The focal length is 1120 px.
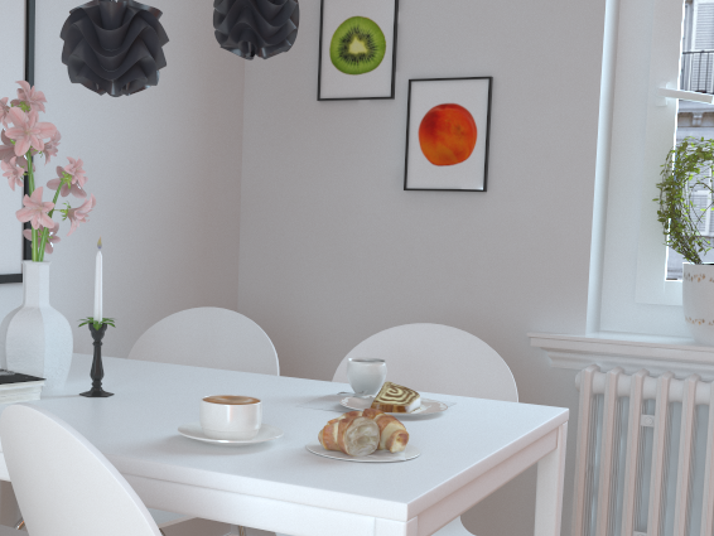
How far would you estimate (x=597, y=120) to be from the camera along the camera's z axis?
10.3 feet

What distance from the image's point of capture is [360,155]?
3411 millimetres

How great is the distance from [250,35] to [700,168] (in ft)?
5.06

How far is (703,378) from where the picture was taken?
3.04 meters

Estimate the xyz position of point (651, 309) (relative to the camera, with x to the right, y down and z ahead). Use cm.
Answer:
(82, 12, 327)

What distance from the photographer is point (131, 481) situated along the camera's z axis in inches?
60.3

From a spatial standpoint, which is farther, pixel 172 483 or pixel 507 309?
pixel 507 309

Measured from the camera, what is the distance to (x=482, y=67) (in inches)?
128

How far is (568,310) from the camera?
3180mm

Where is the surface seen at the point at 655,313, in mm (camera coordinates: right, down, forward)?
(832, 131, 3270)

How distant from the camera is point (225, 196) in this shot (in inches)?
137

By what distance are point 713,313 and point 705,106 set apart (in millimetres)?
592

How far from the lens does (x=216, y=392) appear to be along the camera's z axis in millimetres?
2105

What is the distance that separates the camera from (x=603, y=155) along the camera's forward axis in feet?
10.6

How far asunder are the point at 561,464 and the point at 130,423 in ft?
2.69

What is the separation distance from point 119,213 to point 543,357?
1246 millimetres

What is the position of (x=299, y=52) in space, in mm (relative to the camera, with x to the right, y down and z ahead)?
(-180, -664, 3482)

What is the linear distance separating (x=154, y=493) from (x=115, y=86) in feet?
2.20

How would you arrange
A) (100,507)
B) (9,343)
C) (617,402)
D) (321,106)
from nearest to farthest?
(100,507) → (9,343) → (617,402) → (321,106)

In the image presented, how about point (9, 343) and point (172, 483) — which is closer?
point (172, 483)

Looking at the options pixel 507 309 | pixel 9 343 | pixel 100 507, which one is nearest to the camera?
pixel 100 507

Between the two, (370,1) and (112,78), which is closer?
(112,78)

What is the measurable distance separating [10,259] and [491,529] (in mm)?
1603
